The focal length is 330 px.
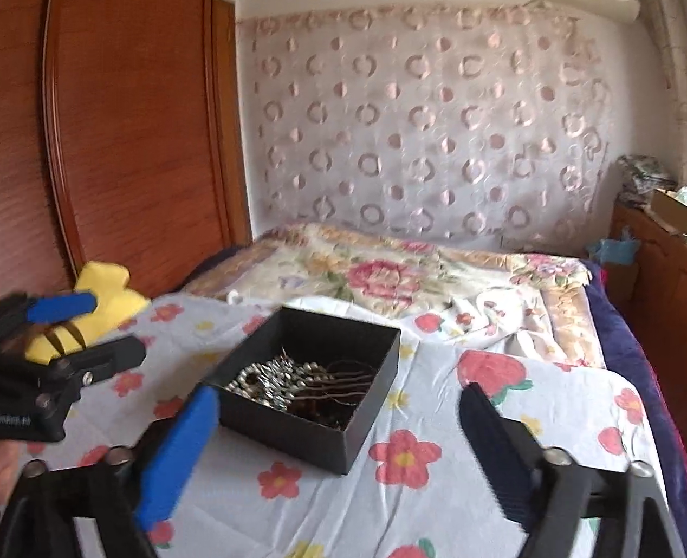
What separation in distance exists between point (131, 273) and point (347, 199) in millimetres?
1500

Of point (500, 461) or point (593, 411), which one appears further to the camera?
point (593, 411)

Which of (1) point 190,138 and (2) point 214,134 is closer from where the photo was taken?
(1) point 190,138

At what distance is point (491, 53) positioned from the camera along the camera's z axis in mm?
1461

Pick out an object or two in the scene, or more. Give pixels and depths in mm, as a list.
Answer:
- wooden wardrobe (95,122): 680 mm
- jewelry (284,376): 291 mm
- box (317,436): 206 mm

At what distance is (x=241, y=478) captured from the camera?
21.7cm

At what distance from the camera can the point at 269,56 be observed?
1854 mm

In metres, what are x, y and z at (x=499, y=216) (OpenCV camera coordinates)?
(0.954, -0.393, 1.872)

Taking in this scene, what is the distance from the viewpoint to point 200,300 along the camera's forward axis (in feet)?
1.578

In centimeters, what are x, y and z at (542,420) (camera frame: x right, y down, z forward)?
(18.3, 12.6, 24.6)

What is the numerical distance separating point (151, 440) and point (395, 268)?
115.0 centimetres

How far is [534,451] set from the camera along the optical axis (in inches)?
2.63

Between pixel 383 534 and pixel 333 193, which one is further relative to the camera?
pixel 333 193

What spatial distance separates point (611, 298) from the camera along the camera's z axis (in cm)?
130.1

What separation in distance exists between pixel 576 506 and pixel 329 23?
2.328 meters

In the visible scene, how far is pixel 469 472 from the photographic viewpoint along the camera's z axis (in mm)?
212

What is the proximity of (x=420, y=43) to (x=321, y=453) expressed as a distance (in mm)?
2089

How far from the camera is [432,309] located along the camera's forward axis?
3.102ft
